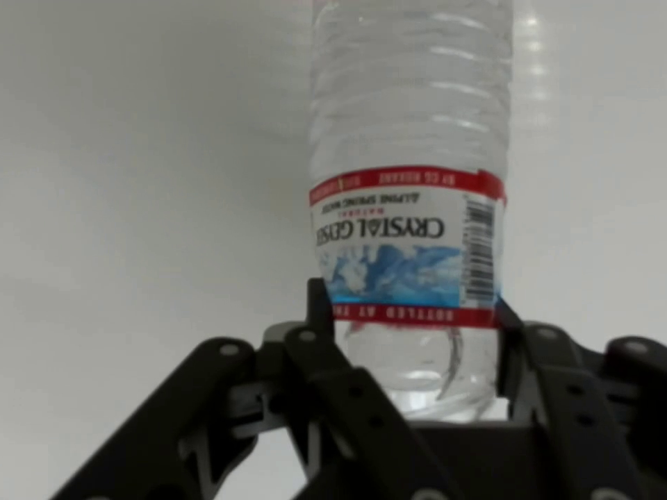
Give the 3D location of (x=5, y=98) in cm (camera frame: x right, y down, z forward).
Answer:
(-16.0, -7.4, 24.1)

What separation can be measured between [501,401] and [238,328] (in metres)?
0.127

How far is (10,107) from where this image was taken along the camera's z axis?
0.241 m

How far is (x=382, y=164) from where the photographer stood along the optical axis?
5.42 inches

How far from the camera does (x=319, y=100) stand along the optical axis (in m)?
0.152

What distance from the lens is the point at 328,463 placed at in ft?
0.302

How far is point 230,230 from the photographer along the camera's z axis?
0.232 meters

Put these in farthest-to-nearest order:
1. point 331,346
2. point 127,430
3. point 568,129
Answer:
point 568,129, point 331,346, point 127,430

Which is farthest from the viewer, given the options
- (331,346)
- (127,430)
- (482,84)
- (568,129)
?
(568,129)

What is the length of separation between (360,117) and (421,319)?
58mm

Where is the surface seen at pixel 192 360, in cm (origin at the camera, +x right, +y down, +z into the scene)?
(-3.2, 2.5, 11.3)

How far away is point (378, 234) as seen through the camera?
136mm

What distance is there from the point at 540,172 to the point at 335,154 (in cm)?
11.7

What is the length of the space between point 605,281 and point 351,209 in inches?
5.43

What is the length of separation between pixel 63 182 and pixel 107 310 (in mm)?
65

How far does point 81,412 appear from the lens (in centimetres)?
24.0

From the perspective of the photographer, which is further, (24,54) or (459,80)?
(24,54)

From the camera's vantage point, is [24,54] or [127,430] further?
[24,54]

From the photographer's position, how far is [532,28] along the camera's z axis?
0.726 feet

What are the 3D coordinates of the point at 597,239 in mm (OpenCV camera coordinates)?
(111, -5, 221)

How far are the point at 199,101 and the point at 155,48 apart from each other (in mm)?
33

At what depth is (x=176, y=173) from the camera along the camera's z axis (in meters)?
0.234

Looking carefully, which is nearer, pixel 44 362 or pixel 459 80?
pixel 459 80
